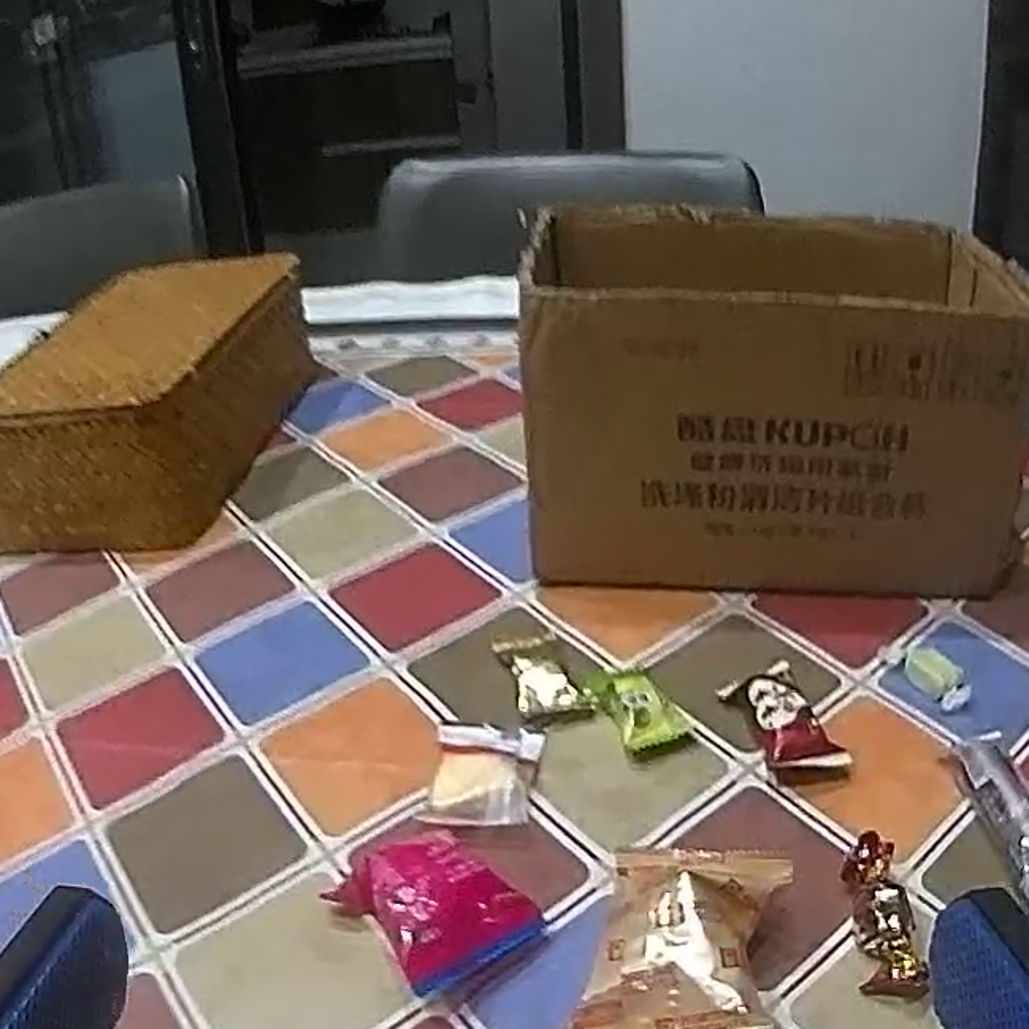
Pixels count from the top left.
> Placing cropped thumbnails of the pink packet at [438, 906] and the pale green candy at [933, 671] side by side in their original left-to-right order, which would be at the right end, the pink packet at [438, 906] or the pale green candy at [933, 671]?
the pale green candy
> From the camera's viewpoint, would 'go right of the grey stick sachet at [1025, 834]' be a good hint for finding the pink packet at [438, 906]?
no
> In Hebrew reading order, which of the small red-and-gold candy at [885, 917] or the gold packet at [676, 953] would be read first?
the small red-and-gold candy
> Which direction should the green sweet at [644, 711] be nudged, left or right, to bring it sideways toward the grey stick sachet at [1025, 834] in the picture?
right
> If this photo were printed on clear film and viewed from the back, would the green sweet at [644, 711] be on the right or left of the small red-and-gold candy at [885, 917]?
right
